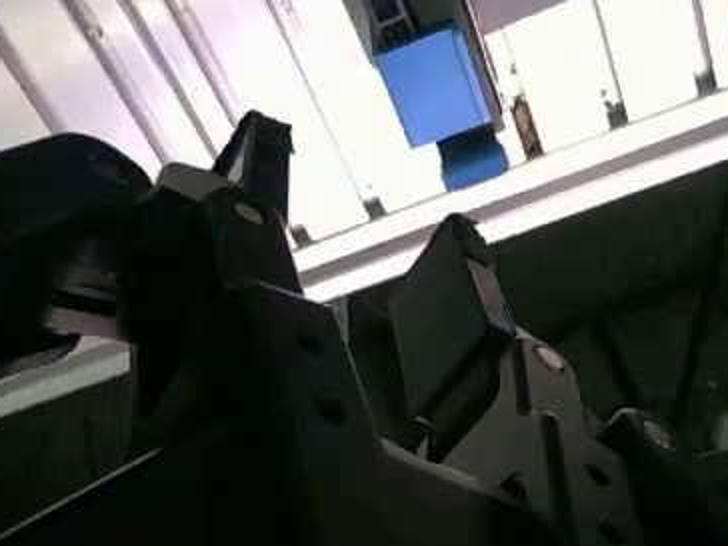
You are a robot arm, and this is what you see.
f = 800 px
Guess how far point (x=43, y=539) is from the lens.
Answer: Roughly 6.5cm
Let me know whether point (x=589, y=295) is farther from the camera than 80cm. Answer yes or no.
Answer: Yes
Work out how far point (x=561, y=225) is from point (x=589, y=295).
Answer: Roughly 15.6cm
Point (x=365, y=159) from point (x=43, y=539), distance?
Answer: Roughly 32.1cm
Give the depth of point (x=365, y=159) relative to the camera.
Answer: Roughly 37.6cm
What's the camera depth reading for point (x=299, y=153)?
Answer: Roughly 37.3cm
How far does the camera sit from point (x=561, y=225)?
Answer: Roughly 135.2cm
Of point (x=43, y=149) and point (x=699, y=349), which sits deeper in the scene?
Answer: Point (x=699, y=349)
